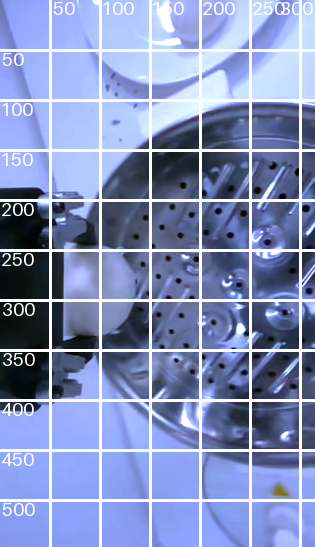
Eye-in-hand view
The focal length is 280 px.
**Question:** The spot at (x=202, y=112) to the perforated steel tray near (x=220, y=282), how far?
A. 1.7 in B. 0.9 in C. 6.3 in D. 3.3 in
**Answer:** C

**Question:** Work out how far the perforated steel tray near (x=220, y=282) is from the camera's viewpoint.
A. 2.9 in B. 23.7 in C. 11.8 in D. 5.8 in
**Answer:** C

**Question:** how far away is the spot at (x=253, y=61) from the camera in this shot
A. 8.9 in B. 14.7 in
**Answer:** B

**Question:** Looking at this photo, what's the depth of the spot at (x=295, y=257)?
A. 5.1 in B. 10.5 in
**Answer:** B

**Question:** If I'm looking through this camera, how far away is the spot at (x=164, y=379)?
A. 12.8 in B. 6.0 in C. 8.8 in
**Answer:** A

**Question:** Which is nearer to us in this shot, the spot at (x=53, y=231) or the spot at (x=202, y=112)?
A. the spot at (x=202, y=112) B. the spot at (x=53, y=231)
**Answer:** B

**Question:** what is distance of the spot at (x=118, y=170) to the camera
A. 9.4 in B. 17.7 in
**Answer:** A

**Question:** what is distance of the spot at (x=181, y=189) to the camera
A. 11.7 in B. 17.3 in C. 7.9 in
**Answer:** A

